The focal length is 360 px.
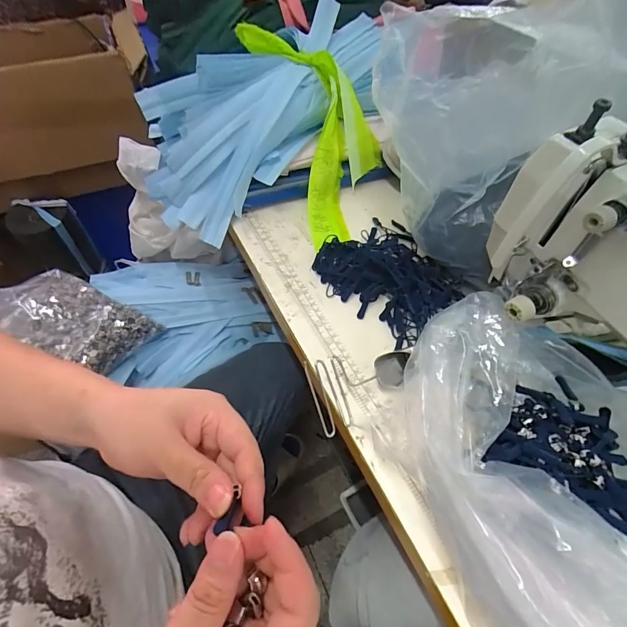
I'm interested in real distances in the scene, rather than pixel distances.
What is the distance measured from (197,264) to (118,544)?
1.688 ft

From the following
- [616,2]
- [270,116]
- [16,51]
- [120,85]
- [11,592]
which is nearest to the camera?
[11,592]

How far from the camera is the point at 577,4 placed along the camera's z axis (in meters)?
0.248

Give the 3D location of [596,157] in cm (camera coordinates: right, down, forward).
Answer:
(17.3, -9.5, 21.8)

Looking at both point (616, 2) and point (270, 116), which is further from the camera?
point (270, 116)

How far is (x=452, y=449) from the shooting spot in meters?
0.258

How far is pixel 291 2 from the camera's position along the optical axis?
1.662 ft

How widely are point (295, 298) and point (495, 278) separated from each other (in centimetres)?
22.3

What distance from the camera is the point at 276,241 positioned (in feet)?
1.625

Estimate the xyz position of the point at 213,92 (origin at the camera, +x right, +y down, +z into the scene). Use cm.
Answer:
(-12.8, -28.2, 45.5)

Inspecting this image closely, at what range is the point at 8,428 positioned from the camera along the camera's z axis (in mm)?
280

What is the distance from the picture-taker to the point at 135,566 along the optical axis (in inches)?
12.23

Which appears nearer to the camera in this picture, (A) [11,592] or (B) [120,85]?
(A) [11,592]

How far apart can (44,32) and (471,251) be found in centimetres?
121.1

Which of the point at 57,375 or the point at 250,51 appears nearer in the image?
the point at 57,375

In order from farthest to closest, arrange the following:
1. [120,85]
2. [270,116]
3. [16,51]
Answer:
[16,51] → [120,85] → [270,116]

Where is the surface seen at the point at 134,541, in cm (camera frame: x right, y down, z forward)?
(-16.5, 20.9, 32.8)

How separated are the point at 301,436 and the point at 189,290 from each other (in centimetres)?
55.6

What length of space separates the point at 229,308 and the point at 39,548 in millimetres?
490

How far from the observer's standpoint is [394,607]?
0.420 meters

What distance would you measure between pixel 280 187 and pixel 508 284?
1.078 feet

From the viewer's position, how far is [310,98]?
1.730 feet

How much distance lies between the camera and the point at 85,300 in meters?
0.596
